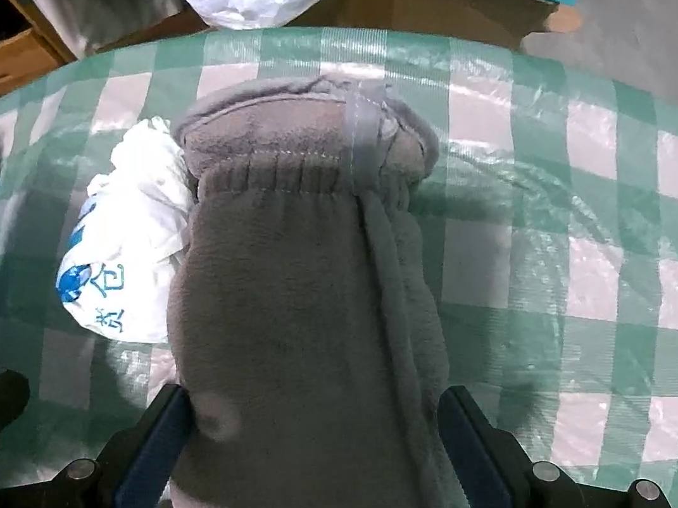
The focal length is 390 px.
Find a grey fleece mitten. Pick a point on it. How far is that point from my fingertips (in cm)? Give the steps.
Where the fingertips would meet: at (319, 399), depth ≈ 12.9 cm
Grey fleece mitten: at (307, 326), depth ≈ 11.0 cm
Forward = object depth - fingertip depth = 11.0 - 12.9 = -1.9 cm
Right of the fingertips ≈ -0.4 cm
Down from the fingertips ≈ -2.7 cm
Total distance = √(forward² + right² + down²) = √((-1.9)² + (-0.4)² + (-2.7)²) = 3.3 cm
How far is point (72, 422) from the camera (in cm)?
15.0
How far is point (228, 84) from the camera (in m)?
0.17
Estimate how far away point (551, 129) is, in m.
0.14
